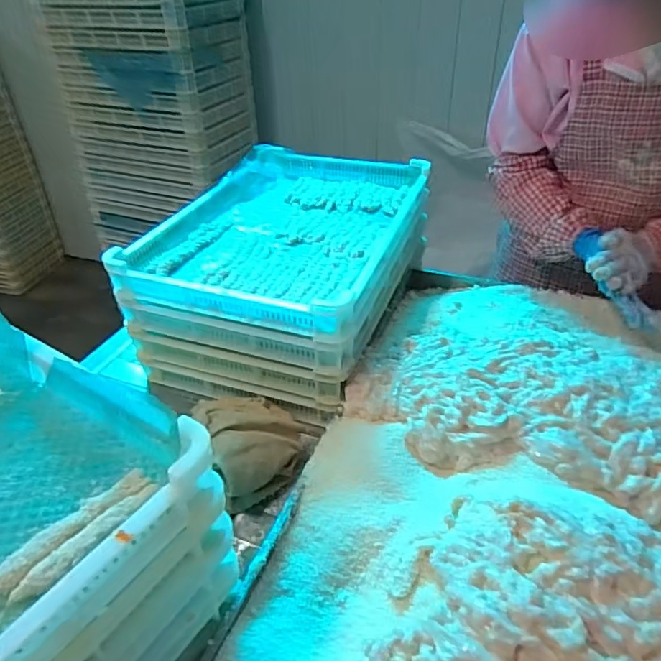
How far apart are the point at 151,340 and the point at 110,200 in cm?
152.9

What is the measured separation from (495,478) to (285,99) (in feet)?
6.057

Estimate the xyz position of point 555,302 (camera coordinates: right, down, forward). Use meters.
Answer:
(0.403, -0.050, 0.937)

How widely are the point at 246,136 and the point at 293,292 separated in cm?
147.3

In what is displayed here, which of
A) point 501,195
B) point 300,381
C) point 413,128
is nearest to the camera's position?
point 300,381

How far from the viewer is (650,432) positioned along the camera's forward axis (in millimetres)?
613

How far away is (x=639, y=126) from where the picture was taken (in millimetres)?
837

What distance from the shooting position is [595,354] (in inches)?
29.46

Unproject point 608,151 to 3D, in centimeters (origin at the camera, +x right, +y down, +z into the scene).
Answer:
(47.0, -30.2, 88.5)

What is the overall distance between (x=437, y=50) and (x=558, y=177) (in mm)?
1147

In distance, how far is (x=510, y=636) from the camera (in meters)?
0.432

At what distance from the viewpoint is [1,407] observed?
0.528 m

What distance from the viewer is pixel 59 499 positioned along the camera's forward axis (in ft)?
1.426

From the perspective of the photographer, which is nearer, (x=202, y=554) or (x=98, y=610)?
(x=98, y=610)

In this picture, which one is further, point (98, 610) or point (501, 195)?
point (501, 195)

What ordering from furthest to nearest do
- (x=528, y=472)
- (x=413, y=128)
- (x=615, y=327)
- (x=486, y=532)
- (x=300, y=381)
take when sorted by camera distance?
(x=413, y=128) > (x=615, y=327) > (x=300, y=381) > (x=528, y=472) > (x=486, y=532)

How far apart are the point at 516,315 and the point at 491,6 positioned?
1.376m

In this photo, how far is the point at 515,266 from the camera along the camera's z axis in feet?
3.658

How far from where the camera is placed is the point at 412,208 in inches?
40.78

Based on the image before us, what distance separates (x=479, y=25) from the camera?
1771mm

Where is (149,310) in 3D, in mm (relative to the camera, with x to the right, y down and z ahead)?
(-278, -31, 804)

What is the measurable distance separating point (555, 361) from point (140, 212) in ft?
6.099

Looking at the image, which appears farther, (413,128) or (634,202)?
(413,128)
